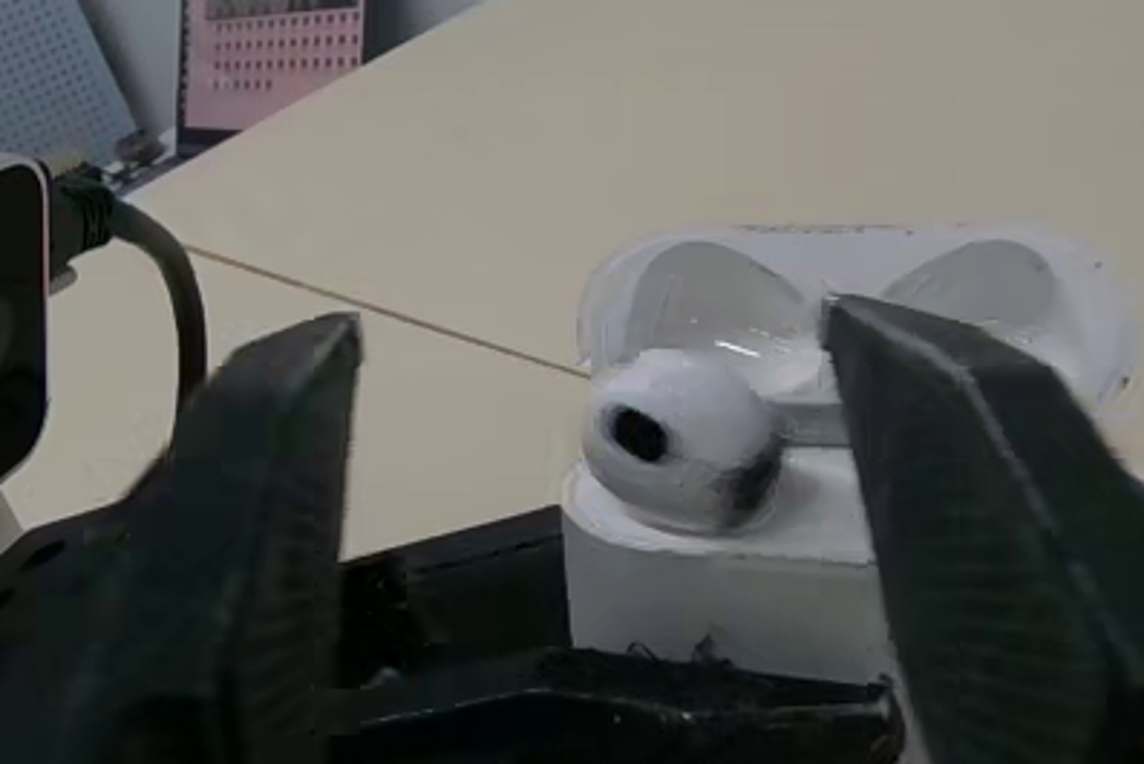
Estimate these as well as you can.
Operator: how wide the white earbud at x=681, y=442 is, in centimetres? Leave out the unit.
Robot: 1.7
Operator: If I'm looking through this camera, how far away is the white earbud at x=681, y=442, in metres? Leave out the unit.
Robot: 0.097
